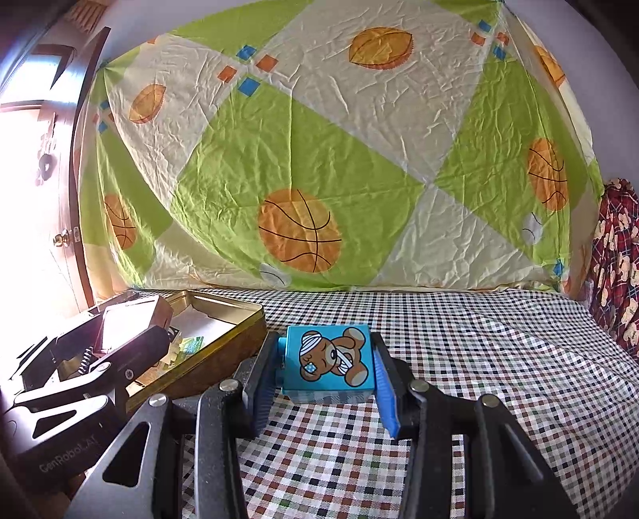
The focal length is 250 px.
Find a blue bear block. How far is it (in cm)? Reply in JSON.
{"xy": [327, 361], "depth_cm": 9.8}
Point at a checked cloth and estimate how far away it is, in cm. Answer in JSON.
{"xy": [318, 467], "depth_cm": 14.4}
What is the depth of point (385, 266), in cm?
43.9
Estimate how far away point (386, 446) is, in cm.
15.8
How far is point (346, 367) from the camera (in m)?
0.10
